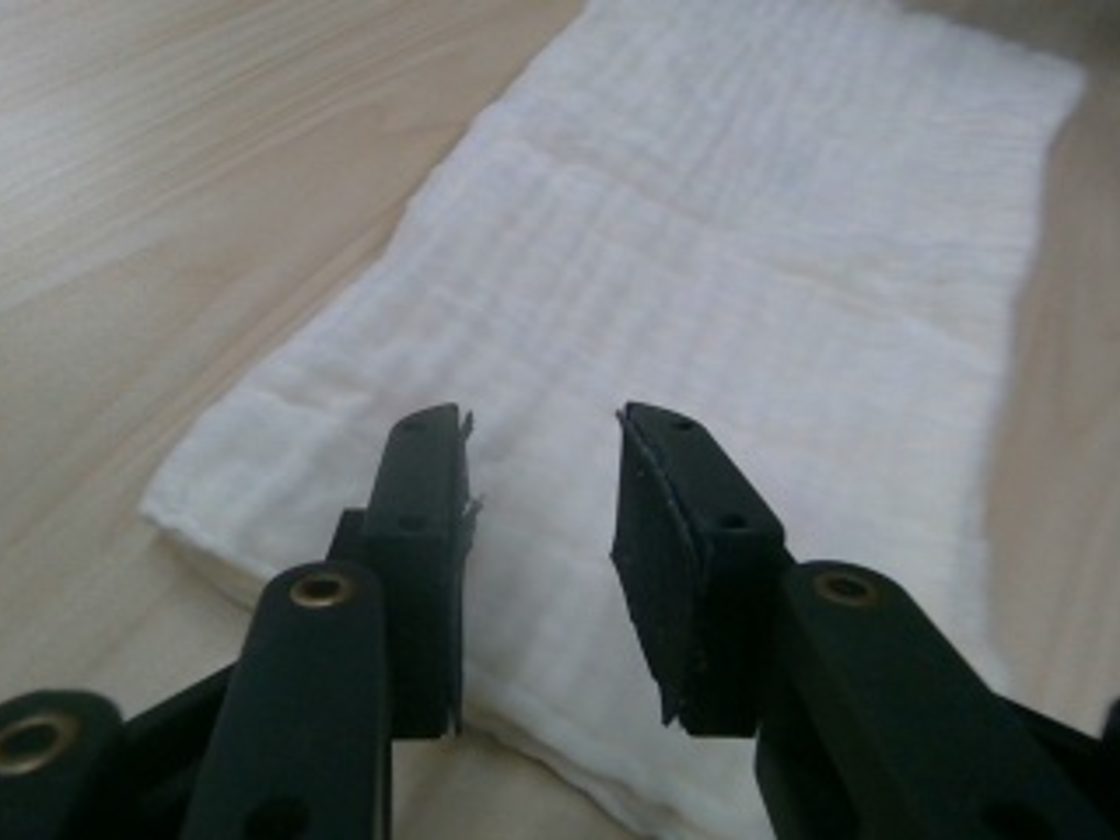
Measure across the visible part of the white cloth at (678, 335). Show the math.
Actual size: about 14.9 cm
Opposite edges: (431, 178), (979, 528)
Apparent size = sqrt((979 - 431)^2 + (528 - 178)^2) = 650 px
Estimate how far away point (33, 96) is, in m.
0.20
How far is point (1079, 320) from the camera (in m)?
0.20
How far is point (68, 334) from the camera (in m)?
0.16
